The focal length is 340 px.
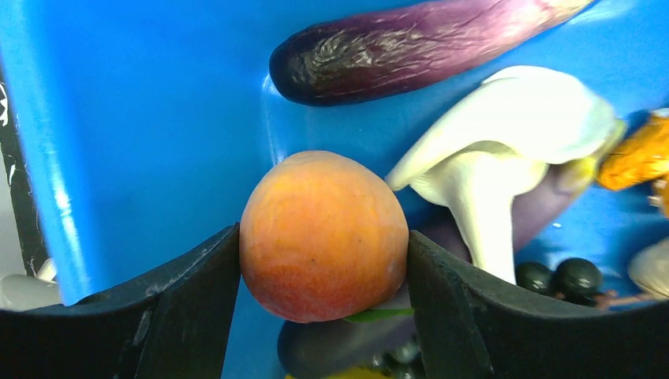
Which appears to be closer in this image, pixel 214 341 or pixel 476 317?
pixel 476 317

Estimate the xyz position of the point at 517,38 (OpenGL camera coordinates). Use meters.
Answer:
(0.087, 0.071, -0.155)

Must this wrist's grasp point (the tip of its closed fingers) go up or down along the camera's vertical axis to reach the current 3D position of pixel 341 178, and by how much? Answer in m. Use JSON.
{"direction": "up", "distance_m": 0.024}

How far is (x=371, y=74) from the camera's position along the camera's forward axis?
0.531 ft

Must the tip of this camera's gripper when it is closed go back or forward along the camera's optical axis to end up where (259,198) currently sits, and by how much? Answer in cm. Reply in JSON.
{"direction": "back", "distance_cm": 2.5}

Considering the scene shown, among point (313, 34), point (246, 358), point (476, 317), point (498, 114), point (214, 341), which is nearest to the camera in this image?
point (476, 317)

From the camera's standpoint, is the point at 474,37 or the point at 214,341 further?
the point at 474,37

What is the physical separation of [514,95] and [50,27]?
0.565 feet

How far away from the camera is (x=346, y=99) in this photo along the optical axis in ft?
0.57

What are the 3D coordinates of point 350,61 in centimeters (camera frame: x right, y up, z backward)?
(1.1, 6.2, -16.1)

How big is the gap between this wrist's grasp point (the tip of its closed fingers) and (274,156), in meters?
0.09

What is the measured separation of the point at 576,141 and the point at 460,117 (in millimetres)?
48

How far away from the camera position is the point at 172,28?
0.460 feet

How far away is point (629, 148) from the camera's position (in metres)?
0.17

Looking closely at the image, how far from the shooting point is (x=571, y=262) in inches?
6.20

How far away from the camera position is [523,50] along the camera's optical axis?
0.18 metres

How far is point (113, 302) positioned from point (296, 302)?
60 mm

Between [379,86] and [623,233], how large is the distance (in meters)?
0.15

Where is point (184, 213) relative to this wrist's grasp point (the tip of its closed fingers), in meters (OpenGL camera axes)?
(-0.064, 0.009, -0.007)

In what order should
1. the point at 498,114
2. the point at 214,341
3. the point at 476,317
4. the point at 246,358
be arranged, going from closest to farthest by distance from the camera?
the point at 476,317 < the point at 214,341 < the point at 498,114 < the point at 246,358

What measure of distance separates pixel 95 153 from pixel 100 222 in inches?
0.98

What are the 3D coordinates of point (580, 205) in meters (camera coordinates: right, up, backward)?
(0.135, -0.007, -0.181)

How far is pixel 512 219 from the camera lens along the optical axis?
158 millimetres

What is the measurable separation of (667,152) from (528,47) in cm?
8.0

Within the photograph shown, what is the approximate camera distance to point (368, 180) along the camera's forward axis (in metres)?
0.12

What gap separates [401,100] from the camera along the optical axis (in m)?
0.19

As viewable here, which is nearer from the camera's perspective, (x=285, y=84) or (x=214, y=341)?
(x=214, y=341)
